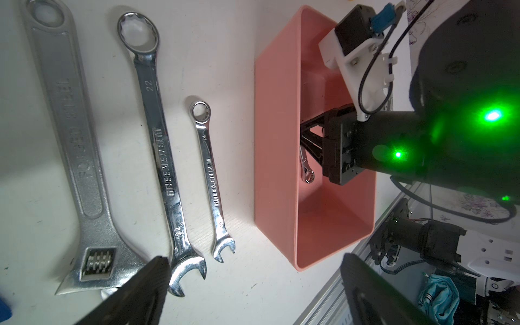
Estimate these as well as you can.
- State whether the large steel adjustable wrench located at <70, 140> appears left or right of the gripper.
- Easy: left.
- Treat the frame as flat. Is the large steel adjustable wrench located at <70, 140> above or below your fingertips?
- The large steel adjustable wrench located at <70, 140> appears above the fingertips in the frame.
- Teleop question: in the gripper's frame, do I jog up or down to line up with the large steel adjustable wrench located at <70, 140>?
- It's up.
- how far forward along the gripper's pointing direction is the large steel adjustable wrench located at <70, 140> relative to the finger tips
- Estimated 0.070 m.
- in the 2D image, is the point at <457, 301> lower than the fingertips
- Yes.
